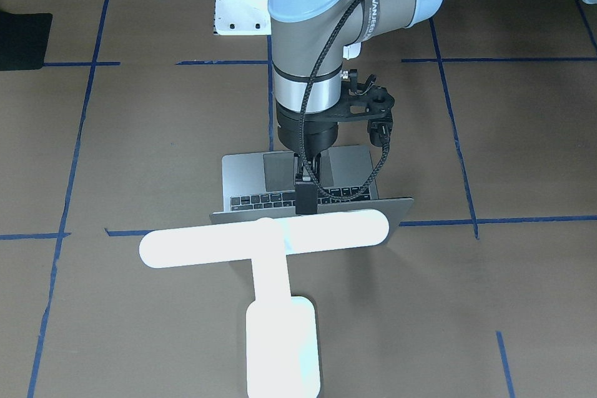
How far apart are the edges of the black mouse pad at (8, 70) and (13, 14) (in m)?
0.153
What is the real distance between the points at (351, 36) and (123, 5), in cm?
83.4
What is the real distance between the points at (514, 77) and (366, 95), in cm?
67.8
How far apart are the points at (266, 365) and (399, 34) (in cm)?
87.1
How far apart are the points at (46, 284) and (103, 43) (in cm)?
54.9
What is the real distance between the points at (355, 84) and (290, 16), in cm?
12.4
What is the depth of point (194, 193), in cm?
85.3
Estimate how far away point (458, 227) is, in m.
0.853
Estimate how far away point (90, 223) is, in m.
0.822
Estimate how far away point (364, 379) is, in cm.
73.2
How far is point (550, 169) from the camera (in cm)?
92.0
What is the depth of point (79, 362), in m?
0.727
